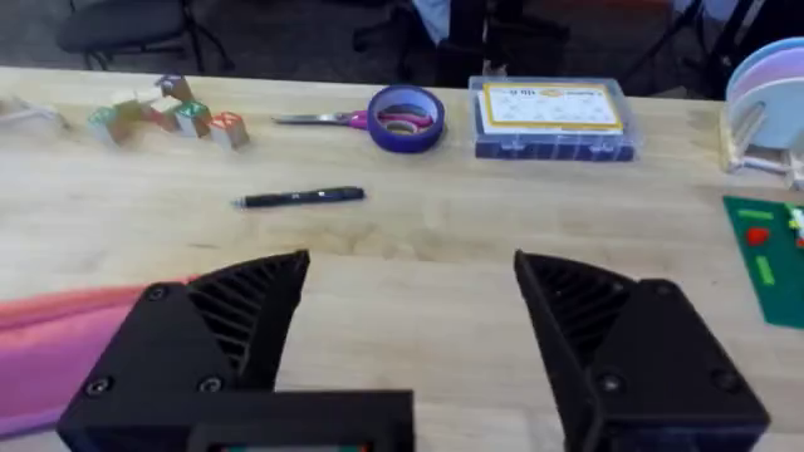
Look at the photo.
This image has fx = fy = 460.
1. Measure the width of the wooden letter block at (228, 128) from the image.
approximately 40 millimetres
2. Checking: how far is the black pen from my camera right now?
approximately 508 millimetres
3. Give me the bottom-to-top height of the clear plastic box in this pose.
approximately 35 millimetres
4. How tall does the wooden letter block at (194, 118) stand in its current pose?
approximately 31 millimetres
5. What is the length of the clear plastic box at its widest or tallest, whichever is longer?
approximately 197 millimetres
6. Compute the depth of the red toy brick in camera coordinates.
approximately 463 millimetres
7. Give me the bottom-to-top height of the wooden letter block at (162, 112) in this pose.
approximately 30 millimetres
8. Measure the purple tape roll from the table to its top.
approximately 35 millimetres
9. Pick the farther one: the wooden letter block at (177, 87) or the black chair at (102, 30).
the black chair
